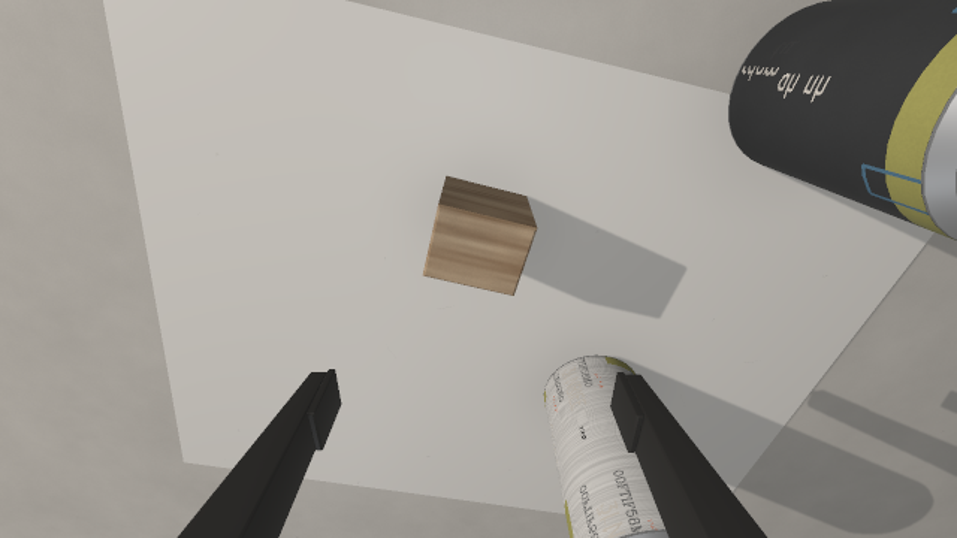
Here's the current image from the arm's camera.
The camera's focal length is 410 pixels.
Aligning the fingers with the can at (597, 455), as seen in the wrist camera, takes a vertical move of 9.6 centimetres down.
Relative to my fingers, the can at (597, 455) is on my right.
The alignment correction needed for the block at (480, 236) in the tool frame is 0.2 centimetres to the right and 1.4 centimetres up.
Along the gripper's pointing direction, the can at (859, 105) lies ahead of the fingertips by 5.1 centimetres.
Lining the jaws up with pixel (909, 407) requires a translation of 31.5 centimetres to the right and 14.1 centimetres down.
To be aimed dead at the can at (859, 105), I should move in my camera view up.
